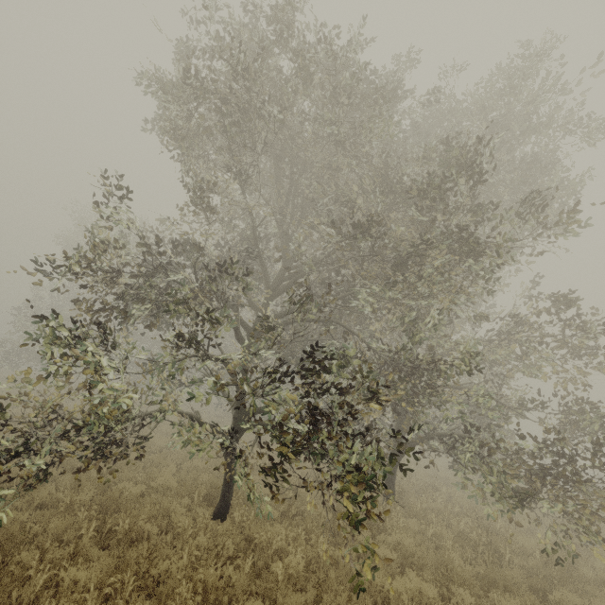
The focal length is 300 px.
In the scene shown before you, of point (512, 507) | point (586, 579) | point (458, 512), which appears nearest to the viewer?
point (512, 507)

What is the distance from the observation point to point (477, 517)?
10609mm

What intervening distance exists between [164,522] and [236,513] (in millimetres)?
1644

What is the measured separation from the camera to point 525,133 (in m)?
9.70

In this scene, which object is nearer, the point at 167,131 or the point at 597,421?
the point at 167,131

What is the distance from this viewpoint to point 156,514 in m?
6.82

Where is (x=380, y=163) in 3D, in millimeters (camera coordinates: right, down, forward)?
(2105, -3763, 8164)

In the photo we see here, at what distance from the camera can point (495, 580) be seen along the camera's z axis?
711 centimetres

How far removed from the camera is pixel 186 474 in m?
10.3

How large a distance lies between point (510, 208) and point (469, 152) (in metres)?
1.64

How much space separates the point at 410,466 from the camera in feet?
61.0

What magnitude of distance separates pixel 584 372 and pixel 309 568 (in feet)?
28.2

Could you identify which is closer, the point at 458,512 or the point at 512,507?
the point at 512,507

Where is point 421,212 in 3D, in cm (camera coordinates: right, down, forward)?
(306, -233, 781)

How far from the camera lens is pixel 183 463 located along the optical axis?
466 inches

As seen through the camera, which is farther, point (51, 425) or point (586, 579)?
point (586, 579)

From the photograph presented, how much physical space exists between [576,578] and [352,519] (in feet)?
26.6

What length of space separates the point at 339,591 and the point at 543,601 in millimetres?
5481

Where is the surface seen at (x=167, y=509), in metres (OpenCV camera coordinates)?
(-3.38, 5.18, 7.59)

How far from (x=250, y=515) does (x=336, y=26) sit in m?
11.7

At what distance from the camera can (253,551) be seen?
668 centimetres

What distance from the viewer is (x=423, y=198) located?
6727 millimetres

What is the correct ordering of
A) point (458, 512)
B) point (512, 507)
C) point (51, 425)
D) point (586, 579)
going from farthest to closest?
point (458, 512)
point (586, 579)
point (512, 507)
point (51, 425)
